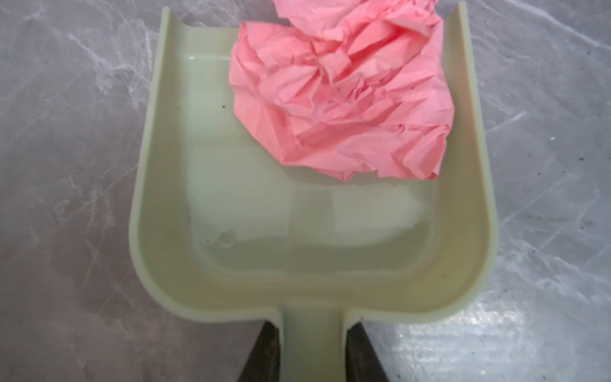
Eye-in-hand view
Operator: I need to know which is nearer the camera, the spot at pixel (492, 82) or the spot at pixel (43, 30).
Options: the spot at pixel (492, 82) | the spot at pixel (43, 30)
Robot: the spot at pixel (492, 82)
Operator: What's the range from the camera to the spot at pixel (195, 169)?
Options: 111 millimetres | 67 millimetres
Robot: 111 millimetres
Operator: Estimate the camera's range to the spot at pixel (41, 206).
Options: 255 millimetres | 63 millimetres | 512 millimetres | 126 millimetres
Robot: 126 millimetres
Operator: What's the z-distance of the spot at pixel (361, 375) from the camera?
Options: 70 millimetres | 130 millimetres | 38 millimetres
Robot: 70 millimetres
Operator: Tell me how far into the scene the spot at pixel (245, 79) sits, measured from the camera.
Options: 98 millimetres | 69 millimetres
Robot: 98 millimetres
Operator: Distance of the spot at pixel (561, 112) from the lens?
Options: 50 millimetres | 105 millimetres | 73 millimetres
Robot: 105 millimetres
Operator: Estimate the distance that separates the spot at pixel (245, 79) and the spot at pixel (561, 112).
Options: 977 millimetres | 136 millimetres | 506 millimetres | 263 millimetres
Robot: 136 millimetres
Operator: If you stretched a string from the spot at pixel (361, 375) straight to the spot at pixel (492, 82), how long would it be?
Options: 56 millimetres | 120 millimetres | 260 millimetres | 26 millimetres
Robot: 120 millimetres
